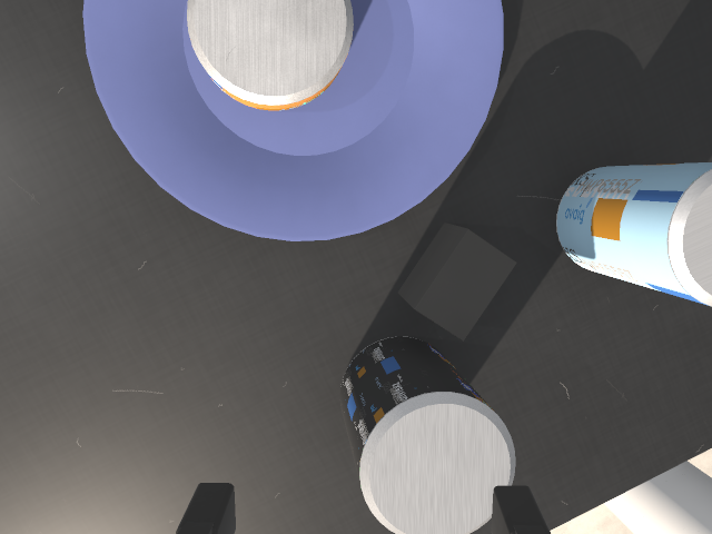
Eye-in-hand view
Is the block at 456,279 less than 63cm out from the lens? Yes.
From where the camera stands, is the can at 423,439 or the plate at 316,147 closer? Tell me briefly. The can is closer to the camera.
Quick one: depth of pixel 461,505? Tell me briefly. It's 28.7cm away.
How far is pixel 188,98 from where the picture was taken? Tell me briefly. I'd estimate 34.7cm.
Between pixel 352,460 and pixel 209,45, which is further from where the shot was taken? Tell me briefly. Looks like pixel 352,460.
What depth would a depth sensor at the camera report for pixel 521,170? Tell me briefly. That's 38.1cm.
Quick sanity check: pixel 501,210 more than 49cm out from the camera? No.
